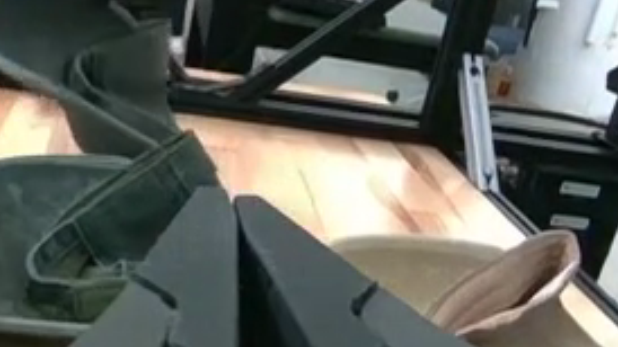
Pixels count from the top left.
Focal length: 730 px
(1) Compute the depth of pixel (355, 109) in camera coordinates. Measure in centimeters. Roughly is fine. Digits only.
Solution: 73
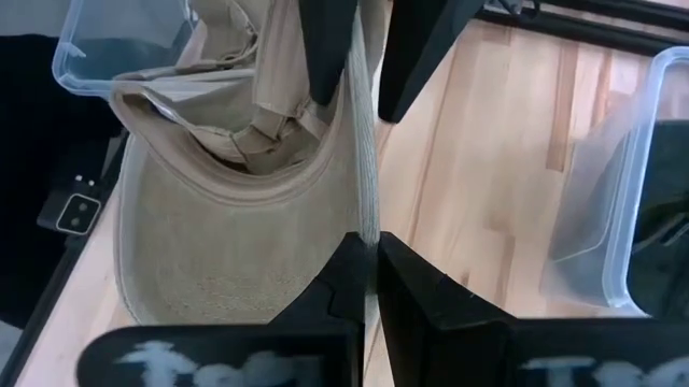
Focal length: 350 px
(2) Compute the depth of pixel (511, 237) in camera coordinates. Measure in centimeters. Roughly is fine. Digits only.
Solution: 42
